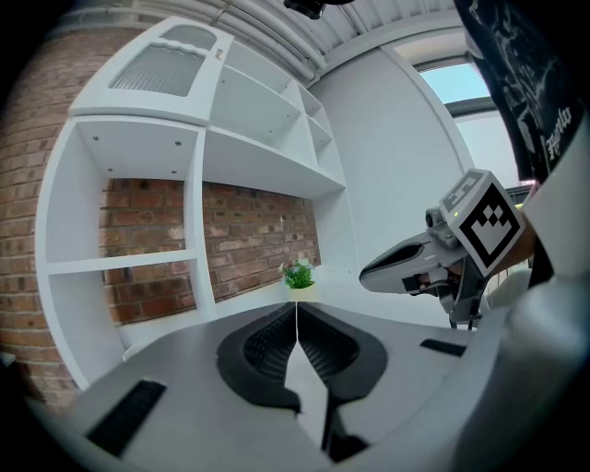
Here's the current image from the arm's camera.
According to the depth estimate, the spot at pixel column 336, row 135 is 73.7 cm from the camera.
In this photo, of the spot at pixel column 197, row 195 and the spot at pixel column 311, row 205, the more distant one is the spot at pixel column 311, row 205.
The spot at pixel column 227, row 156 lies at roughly 32.7 cm from the camera.
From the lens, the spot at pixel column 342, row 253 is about 76.7 cm away.
